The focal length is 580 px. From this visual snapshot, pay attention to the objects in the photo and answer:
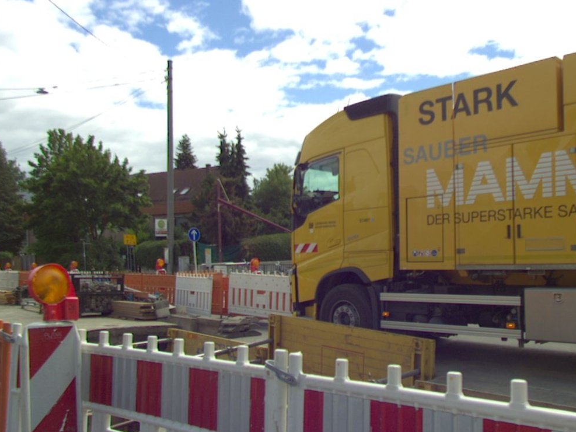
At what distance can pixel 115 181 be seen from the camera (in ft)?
138

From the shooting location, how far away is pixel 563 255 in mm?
6489

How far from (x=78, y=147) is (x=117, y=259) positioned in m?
8.38

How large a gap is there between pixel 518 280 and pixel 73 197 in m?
38.2

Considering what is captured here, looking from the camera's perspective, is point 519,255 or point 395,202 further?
point 395,202

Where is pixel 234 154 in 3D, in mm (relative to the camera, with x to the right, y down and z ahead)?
(-3628, -4009, 39773)

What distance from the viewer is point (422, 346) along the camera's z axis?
6915 mm

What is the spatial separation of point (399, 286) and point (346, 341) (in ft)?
3.56

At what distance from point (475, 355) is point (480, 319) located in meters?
0.75

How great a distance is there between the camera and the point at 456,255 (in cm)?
714

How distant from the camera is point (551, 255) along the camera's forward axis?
6.59 m

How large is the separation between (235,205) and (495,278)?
1069 inches

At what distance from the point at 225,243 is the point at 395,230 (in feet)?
87.5

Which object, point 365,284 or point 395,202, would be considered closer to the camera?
point 395,202

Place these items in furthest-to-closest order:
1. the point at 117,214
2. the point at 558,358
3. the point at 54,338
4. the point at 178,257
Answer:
1. the point at 117,214
2. the point at 178,257
3. the point at 54,338
4. the point at 558,358

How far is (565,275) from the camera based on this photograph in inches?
279

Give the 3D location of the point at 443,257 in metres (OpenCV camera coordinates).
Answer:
(2.04, 0.52, 7.59)

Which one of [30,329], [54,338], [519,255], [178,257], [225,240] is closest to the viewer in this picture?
[519,255]

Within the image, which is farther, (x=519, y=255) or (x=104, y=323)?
(x=104, y=323)

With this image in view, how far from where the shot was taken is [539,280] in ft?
23.4

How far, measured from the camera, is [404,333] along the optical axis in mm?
7949

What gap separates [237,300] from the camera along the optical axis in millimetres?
13065

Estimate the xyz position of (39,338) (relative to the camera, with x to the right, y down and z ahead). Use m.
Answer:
(-4.32, 2.08, 10.04)
